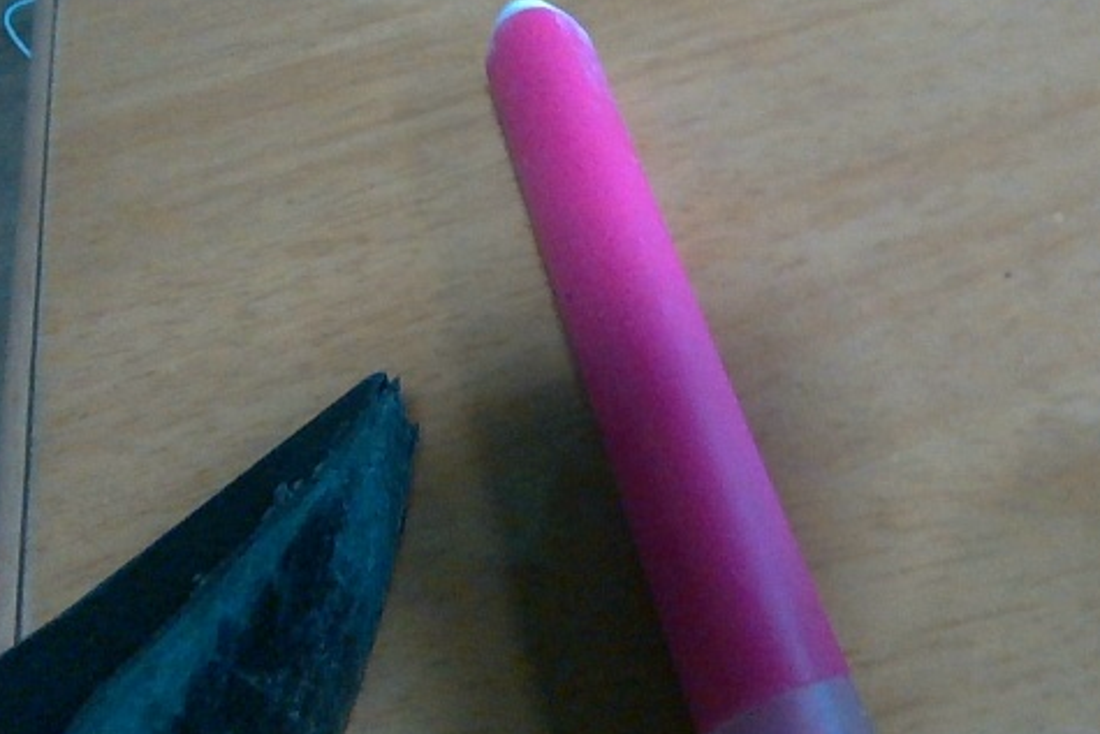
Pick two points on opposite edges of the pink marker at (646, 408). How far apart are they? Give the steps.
True size ≈ 1.5 cm
Edge pixels: (600, 427), (727, 378)
Size in pixels = √((727 − 600)² + (427 − 378)²) = 136 px
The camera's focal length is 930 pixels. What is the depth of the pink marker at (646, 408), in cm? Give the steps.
Distance = focal length × true size ÷ size in pixels = 930 × 1.5 ÷ 136 = 10.3 cm
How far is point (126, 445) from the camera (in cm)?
10.9
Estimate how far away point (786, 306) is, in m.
0.117
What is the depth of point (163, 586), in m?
0.067
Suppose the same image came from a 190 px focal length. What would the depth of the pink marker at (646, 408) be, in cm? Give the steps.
Distance = focal length × true size ÷ size in pixels = 190 × 1.5 ÷ 136 = 2.1 cm
